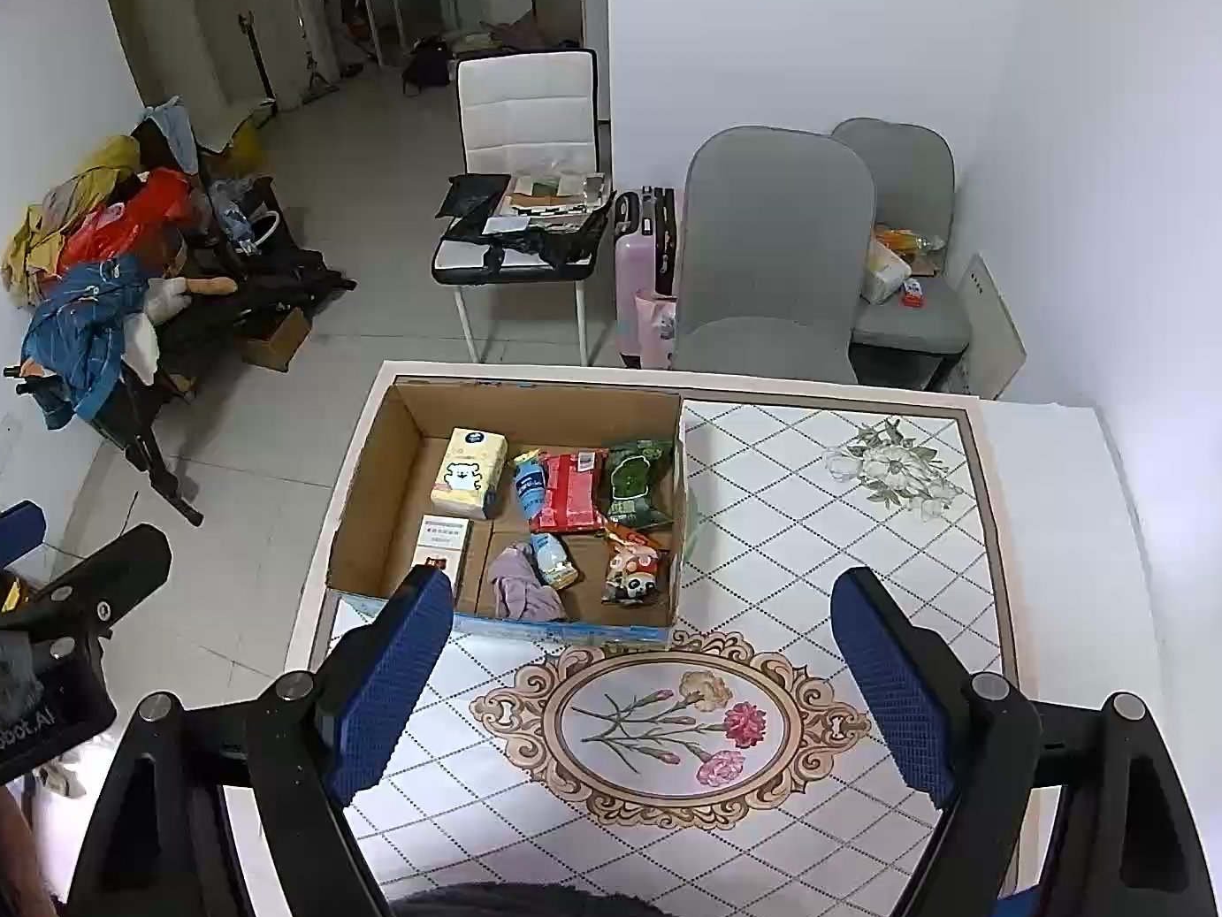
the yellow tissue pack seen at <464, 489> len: 4.0 inches
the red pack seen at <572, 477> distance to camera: 23.3 inches
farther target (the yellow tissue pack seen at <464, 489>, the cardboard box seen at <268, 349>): the cardboard box
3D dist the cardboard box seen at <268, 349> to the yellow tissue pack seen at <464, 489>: 62.8 inches
